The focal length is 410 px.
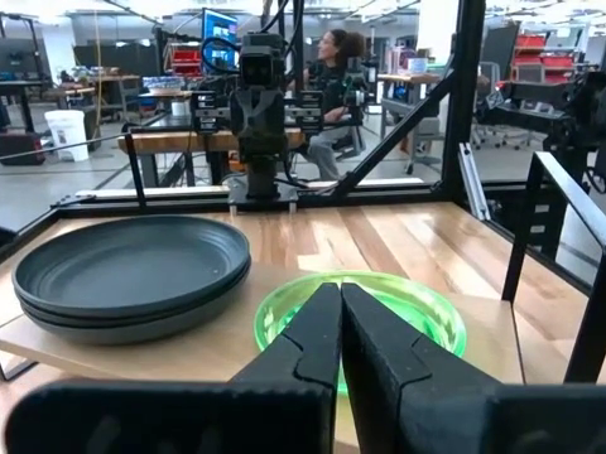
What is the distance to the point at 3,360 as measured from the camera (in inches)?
15.00

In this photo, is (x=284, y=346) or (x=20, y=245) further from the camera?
(x=20, y=245)

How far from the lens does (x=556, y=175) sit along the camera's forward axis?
250 mm

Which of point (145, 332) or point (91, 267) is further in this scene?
point (91, 267)

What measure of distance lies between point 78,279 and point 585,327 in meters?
0.416

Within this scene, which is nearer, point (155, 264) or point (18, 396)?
point (18, 396)

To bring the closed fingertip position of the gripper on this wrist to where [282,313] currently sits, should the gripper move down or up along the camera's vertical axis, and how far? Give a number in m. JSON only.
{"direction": "down", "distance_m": 0.054}

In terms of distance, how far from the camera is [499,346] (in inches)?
12.34

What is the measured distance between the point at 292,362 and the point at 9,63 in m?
5.737

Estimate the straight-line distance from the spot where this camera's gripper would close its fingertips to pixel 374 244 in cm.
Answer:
53.3

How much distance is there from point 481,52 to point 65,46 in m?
4.963

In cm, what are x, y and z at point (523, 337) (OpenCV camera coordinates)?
(21.7, 10.9, 39.7)

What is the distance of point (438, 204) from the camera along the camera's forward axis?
811 millimetres

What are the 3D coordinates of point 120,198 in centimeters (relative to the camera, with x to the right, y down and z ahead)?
(-36.5, -5.7, 81.8)

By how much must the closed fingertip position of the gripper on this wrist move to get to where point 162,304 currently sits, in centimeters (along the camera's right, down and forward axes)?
(-12.0, 4.0, 20.8)

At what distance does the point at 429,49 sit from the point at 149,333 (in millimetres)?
4250

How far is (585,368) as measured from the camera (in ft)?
0.569

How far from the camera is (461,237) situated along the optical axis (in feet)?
2.130

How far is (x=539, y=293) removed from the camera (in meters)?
0.479

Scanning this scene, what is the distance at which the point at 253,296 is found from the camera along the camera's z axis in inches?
15.48

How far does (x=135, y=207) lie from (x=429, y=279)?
1.810 ft

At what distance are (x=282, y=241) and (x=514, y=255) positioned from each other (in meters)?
0.359

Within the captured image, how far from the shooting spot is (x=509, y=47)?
389.6 cm

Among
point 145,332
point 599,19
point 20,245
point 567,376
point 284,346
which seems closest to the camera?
point 284,346

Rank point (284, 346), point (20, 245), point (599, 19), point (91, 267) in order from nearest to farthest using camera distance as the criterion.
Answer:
1. point (284, 346)
2. point (91, 267)
3. point (20, 245)
4. point (599, 19)

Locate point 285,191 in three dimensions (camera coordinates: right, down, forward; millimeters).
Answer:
(-34, -71, 808)

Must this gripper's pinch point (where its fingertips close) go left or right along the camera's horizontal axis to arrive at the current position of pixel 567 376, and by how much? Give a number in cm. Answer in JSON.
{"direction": "right", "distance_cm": 10.8}
